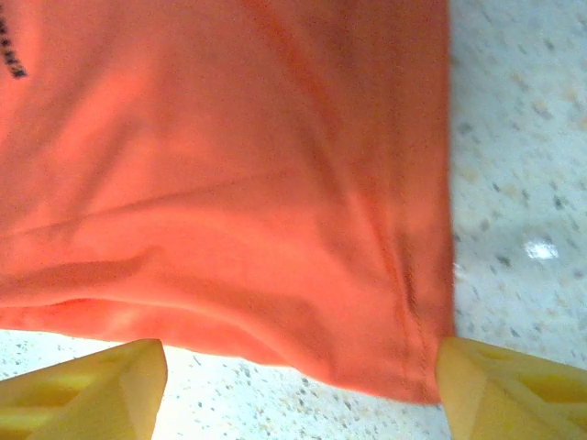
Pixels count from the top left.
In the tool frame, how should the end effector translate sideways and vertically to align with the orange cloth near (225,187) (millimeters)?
left 28 millimeters, up 25 millimeters
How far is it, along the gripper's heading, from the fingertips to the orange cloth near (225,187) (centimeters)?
approximately 5.8 centimeters
